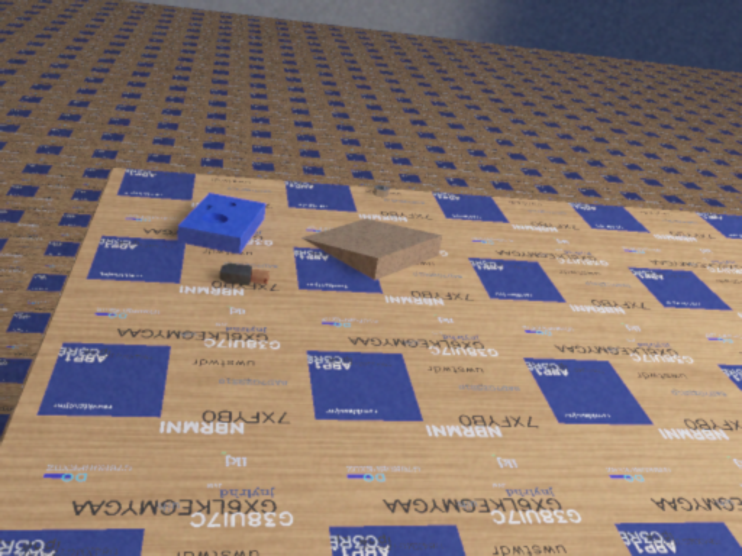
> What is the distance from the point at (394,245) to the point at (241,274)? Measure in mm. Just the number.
154
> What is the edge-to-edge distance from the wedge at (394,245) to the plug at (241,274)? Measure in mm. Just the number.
83
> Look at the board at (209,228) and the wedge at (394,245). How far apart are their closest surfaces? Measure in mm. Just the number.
45
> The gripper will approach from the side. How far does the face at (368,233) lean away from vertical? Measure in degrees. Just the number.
77
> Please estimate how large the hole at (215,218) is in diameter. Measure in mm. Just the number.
24
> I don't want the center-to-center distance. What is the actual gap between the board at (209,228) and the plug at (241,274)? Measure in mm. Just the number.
40
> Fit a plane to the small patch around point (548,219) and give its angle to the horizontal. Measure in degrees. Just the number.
0
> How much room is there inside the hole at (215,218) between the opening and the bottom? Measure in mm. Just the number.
7
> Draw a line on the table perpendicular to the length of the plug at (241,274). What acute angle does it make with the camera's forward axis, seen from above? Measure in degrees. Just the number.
2
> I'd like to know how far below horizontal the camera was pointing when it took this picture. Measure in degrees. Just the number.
28
